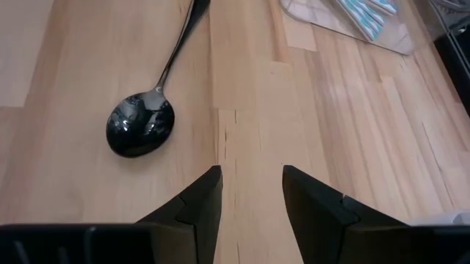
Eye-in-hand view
[request] What forward advance puts the fingertips level with the thin dark handle in cm?
[reply] Roughly 16.5 centimetres
[request] What forward advance puts the fingertips level with the dark spoon in cm?
[reply] Roughly 6.3 centimetres
[request] Is it a move to the right to line the TCP up with the dark spoon?
[reply] No
[request] In the robot's wrist image, does the tool tip move up or down to aim at the thin dark handle?
[reply] Up
[request] Please report the left/right offset of the thin dark handle from the gripper. Use cm.
[reply] Left by 5.8 centimetres
